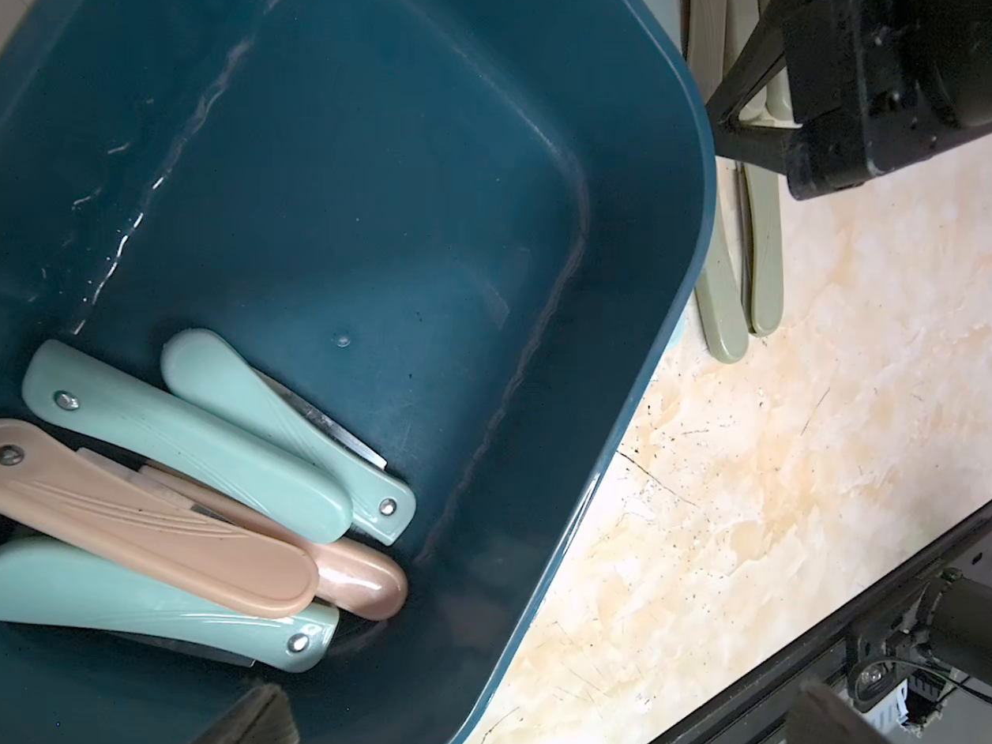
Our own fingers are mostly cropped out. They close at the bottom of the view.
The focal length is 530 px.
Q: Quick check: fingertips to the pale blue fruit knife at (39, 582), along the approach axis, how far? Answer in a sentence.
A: The along-axis distance from the fingertips to the pale blue fruit knife at (39, 582) works out to 0.047 m.
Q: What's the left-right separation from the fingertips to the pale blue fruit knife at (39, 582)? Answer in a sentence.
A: For the fingers to line up with the pale blue fruit knife at (39, 582), the hand should shift 0.131 m left.
